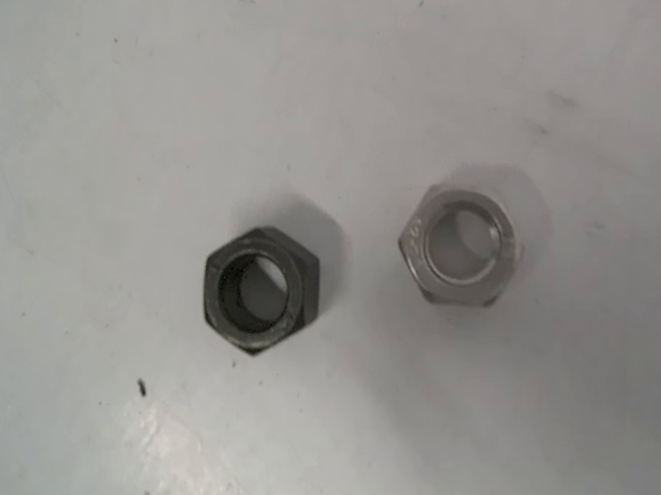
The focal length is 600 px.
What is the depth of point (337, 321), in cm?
13.9
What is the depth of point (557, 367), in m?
0.132
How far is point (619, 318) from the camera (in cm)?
13.1
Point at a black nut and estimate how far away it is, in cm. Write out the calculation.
Position in the image: (268, 244)
Opposite edges: (206, 321), (314, 254)
Size in the image = sqrt((314 - 206)^2 + (321 - 254)^2) = 127 px
True size: about 2.7 cm
Distance = focal length * true size / size in the image = 600 * 2.7 / 127 = 12.8 cm
